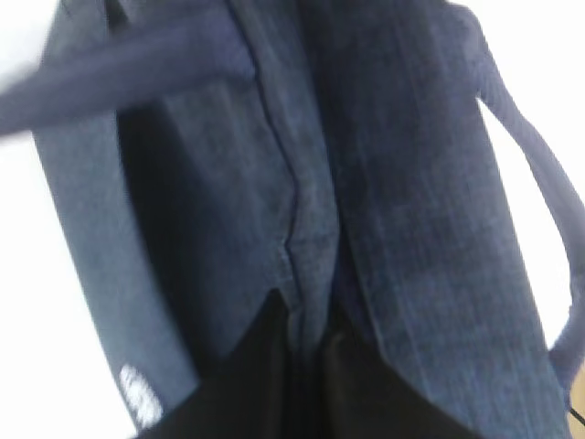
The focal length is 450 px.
Q1. Is pixel (569,18) nearer to the point the photo was taken from than pixel (60,265)? (yes/no)
A1. No.

Q2. How far is pixel (99,380) away from pixel (351,379)?
A2. It's about 214 mm.

Q3. How far into the scene is pixel (252,368), counting from the camera?
A3. Roughly 80 mm.

Q4. Pixel (13,400) and pixel (351,379): which one is nearer to the camera?
A4. It looks like pixel (351,379) is nearer.

Q5. What's the range from the camera to pixel (27,285)?
A5. Roughly 234 mm from the viewpoint.

